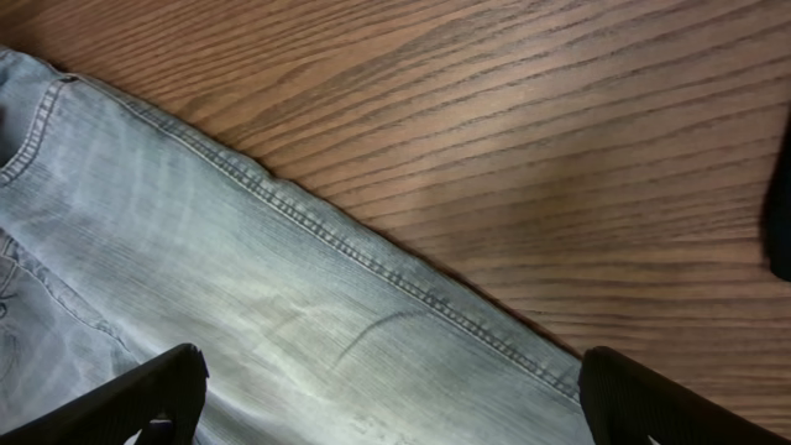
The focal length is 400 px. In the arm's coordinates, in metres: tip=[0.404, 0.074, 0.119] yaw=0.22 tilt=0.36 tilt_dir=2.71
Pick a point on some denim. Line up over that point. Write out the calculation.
Denim: pixel (171, 249)
Where the gripper would land: (461, 237)
Gap right in the picture: about -0.201 m
Gap up in the picture: about -0.026 m
Picture right, in the arm's axes = (cos(yaw), sin(yaw)) = (cos(0.22), sin(0.22)) = (0.976, 0.218)
Picture up, in the arm's axes = (-sin(yaw), cos(yaw)) = (-0.218, 0.976)
Move = gap right * picture right + gap up * picture up = -0.201 * (0.976, 0.218) + (-0.026) * (-0.218, 0.976) = (-0.191, -0.069) m
Target = tip + move = (0.404, 0.074) + (-0.191, -0.069) = (0.213, 0.005) m
Distance to move = sqrt((-0.191)^2 + (-0.069)^2) = 0.203 m
Lined up before moving (within 0.02 m)? 0.203 >= 0.02, so no
